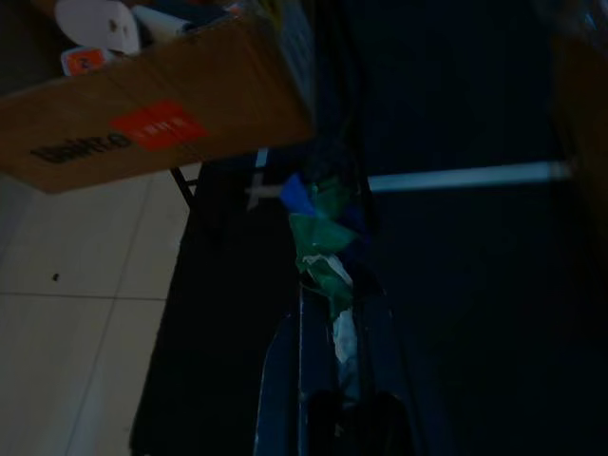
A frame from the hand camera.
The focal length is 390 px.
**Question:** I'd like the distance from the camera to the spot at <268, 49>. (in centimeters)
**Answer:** around 37.1 cm

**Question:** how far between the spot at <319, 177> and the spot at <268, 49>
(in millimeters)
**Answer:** around 314 mm

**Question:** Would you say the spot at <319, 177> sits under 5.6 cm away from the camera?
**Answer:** no

